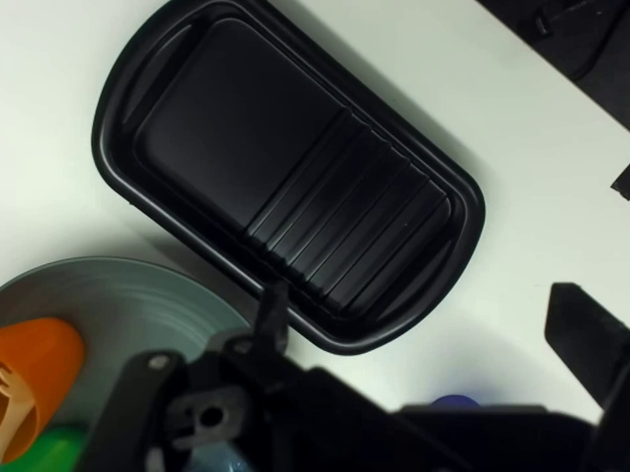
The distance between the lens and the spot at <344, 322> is 35.4 centimetres.
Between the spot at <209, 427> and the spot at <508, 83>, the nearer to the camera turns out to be the spot at <209, 427>.
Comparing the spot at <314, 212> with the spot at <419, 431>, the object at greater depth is the spot at <314, 212>.
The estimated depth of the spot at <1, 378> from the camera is 34.6 centimetres.
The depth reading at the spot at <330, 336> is 33.7 centimetres.
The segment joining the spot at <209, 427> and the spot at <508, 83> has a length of 30.3 centimetres.
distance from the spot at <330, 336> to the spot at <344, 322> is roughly 2.2 centimetres
